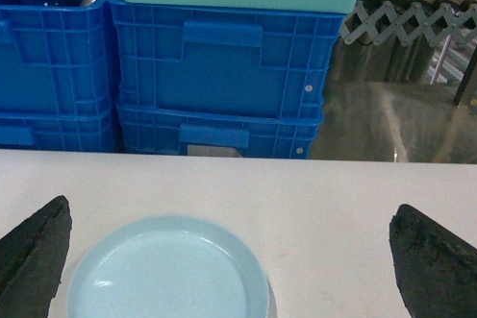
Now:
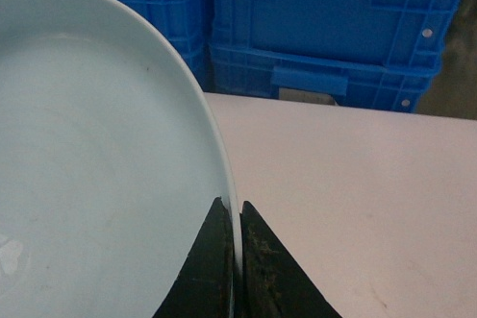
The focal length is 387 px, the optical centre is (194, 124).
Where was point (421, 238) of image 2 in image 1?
[329, 270]
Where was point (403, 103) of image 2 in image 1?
[297, 150]
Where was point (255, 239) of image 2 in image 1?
on the gripper
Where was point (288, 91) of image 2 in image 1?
[195, 147]
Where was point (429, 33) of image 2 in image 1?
[310, 88]
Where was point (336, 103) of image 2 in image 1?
[240, 155]
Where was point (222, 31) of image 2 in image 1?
[129, 92]
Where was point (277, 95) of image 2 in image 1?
[186, 152]
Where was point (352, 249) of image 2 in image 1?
[270, 289]
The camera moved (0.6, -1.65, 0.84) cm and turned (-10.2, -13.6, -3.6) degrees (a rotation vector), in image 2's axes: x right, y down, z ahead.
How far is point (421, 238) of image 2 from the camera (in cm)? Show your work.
Match in image 1: (329, 270)
Lens distortion: small
With the camera's turn undone = (329, 270) rotated by (10.2, 13.6, 3.6) degrees = (424, 219)
Disparity in y = 219 - 238 = -19 px
Pixels from centre = 219 - 124 = 95 px
Depth = (focal length × move down - pixels from centre × move ahead) / disparity = (387 × (-1.65) - 95 × 0.84) / (-19) = (-638.55 - 79.8) / (-19) = -718.35 / (-19) = 37.8 cm
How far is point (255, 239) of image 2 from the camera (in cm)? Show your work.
Match in image 1: it moves with the camera, so can't triangulate
Depth by eye ≈ 8.1 cm
